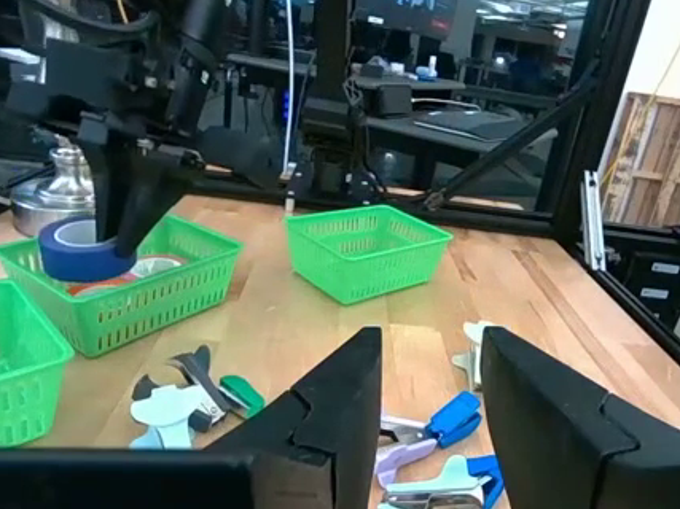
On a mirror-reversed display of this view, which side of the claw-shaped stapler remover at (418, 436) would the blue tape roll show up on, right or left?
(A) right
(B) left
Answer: A
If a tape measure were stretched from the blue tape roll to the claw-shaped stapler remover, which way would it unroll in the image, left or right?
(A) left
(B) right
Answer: B
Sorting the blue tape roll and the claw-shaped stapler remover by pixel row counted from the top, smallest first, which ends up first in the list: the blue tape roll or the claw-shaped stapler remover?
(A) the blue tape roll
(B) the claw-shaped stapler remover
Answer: A
